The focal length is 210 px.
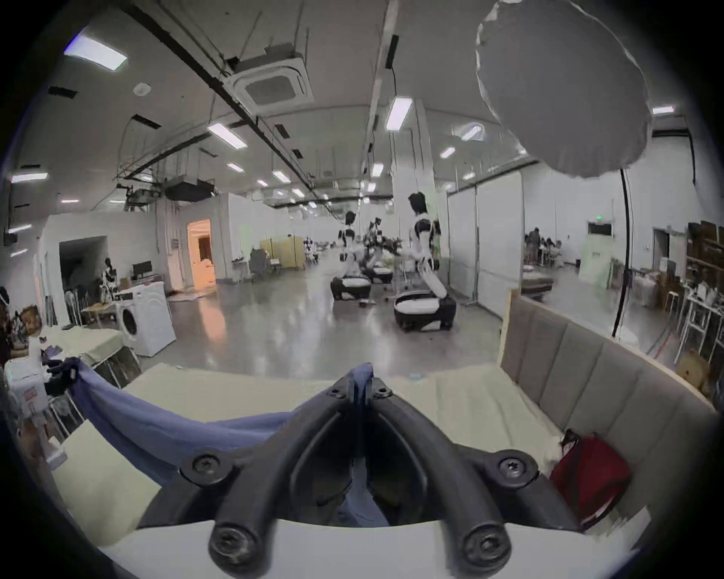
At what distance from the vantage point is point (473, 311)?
9.151 feet

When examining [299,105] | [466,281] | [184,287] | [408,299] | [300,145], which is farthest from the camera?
[300,145]

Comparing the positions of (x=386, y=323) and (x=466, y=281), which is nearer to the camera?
(x=386, y=323)

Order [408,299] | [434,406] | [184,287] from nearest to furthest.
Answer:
[434,406] < [408,299] < [184,287]

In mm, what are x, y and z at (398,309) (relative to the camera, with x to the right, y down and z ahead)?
(412, 219, 2377)

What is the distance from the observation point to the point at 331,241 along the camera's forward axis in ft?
24.928

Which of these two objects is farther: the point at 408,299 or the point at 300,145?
the point at 300,145

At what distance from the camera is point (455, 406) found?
66.3cm

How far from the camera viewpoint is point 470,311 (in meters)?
2.768

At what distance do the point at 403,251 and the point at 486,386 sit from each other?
1571 millimetres

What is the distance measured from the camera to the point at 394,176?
527.3cm

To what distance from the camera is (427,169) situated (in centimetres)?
504.4

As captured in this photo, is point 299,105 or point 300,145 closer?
point 299,105

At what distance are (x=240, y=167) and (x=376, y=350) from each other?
28.483ft

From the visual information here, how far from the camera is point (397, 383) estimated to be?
0.856 meters

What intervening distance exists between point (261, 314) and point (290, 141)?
21.675 feet

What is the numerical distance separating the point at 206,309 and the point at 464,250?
16.505ft

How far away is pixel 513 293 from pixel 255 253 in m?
6.846

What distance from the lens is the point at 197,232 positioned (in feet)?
19.447

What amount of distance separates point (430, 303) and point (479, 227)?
4.717ft

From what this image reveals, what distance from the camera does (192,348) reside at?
210.4cm

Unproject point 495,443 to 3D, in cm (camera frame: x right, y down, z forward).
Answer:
(40.7, 46.8, 45.9)

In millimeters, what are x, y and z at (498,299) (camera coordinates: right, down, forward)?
(1747, 124, 2394)
